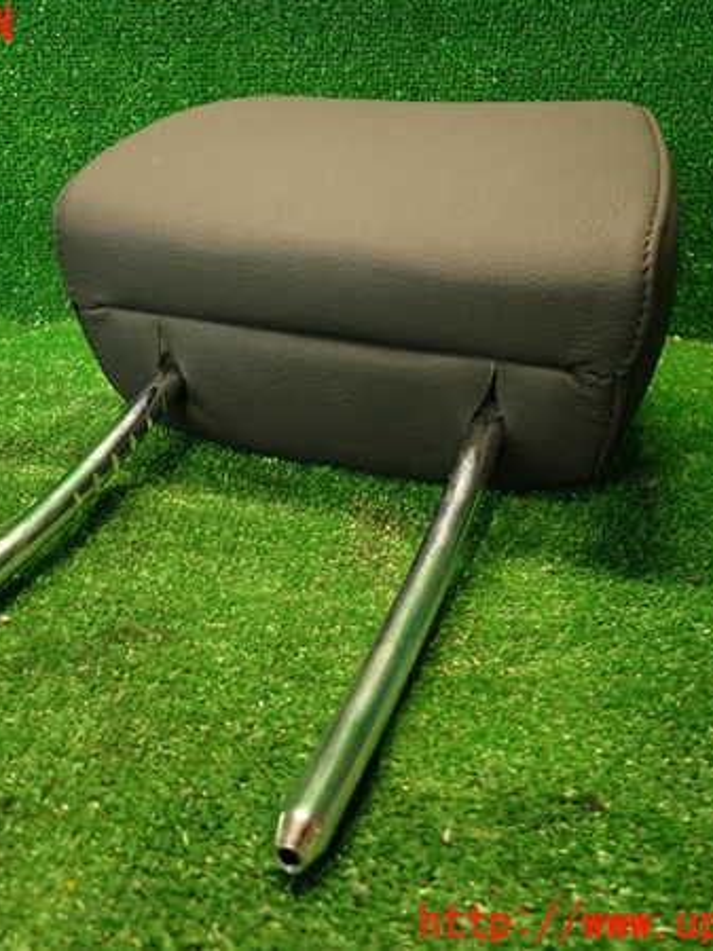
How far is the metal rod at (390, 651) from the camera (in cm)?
29.1
